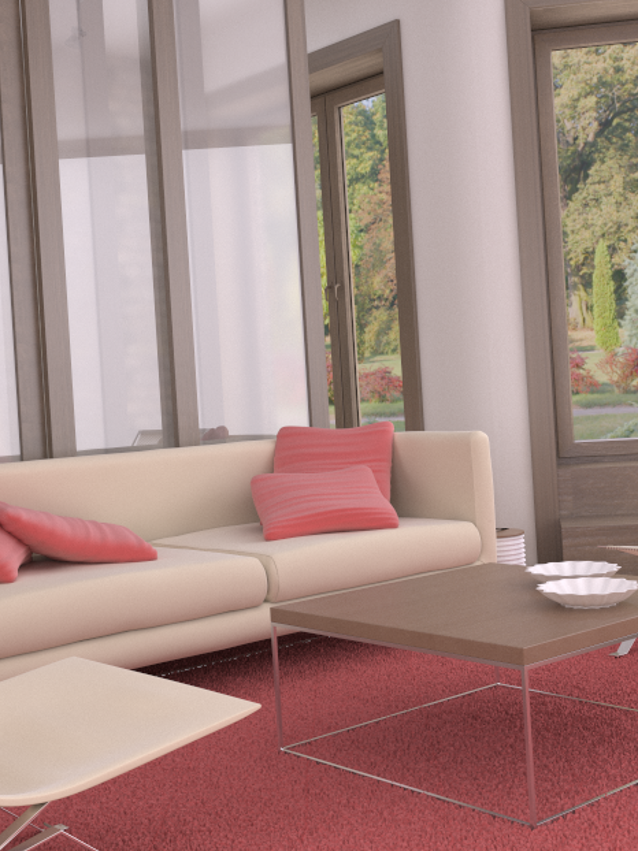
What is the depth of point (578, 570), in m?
3.19
